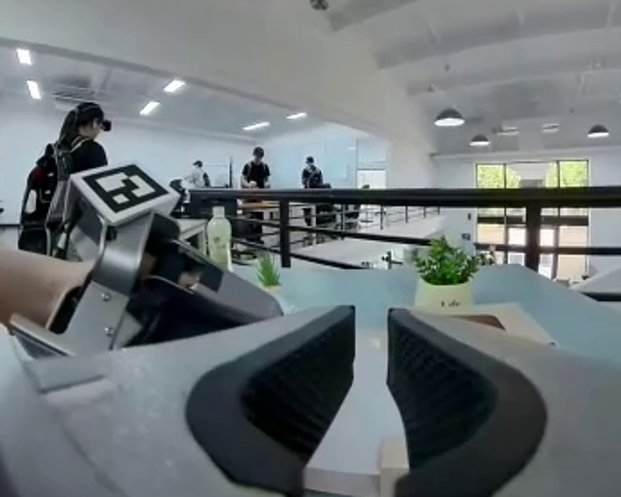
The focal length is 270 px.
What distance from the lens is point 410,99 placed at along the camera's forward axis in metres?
5.259

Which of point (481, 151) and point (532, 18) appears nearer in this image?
point (532, 18)

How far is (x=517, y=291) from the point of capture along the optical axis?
1.962 ft

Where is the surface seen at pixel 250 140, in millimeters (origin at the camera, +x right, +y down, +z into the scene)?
(-1583, -2602, 6506)

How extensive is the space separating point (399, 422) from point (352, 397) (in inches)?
3.01

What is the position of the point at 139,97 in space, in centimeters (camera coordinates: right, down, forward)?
(-397.6, -302.4, 515.9)

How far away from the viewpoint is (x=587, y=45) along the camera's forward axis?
2093 millimetres

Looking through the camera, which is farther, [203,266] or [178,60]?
[178,60]

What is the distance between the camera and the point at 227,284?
0.722ft

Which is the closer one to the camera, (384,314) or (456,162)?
(384,314)

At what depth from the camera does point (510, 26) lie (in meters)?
2.506

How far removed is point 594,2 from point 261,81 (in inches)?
193.93

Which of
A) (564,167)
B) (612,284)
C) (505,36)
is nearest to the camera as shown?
(612,284)

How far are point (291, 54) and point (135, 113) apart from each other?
4111mm

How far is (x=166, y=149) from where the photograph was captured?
5757mm

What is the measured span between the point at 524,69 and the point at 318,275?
18.205ft

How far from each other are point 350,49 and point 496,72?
2909 millimetres

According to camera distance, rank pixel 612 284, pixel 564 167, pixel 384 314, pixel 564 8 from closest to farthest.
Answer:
pixel 384 314 < pixel 612 284 < pixel 564 8 < pixel 564 167

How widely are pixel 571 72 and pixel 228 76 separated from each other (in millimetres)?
5711

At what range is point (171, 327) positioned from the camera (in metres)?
0.195

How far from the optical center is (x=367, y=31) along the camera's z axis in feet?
11.405

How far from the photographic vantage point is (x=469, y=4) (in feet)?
7.699

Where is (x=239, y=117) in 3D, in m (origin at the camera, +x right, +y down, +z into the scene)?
(-1.765, -2.943, 5.910)
